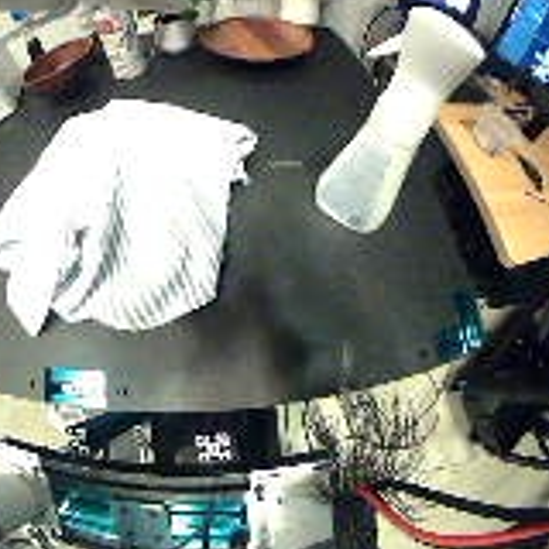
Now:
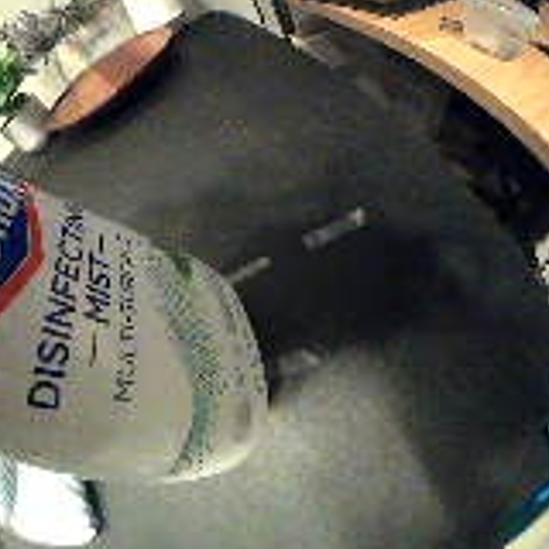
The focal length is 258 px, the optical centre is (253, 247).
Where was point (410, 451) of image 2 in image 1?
[394, 268]
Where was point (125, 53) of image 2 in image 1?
[272, 31]
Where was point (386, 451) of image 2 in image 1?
[385, 264]
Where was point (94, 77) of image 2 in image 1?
[242, 31]
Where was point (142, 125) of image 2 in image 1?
[285, 88]
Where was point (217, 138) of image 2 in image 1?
[334, 122]
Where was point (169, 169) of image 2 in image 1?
[306, 123]
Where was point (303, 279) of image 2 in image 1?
hidden
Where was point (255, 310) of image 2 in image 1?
hidden
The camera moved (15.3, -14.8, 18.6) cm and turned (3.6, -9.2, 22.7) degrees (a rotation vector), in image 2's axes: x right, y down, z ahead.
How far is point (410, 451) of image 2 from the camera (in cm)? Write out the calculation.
Match in image 1: (394, 268)
Lens distortion: too large to triangulate
Depth ≈ 10.0 cm
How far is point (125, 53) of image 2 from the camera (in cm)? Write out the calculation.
Match in image 1: (272, 31)
Lens distortion: too large to triangulate
Depth ≈ 37.2 cm
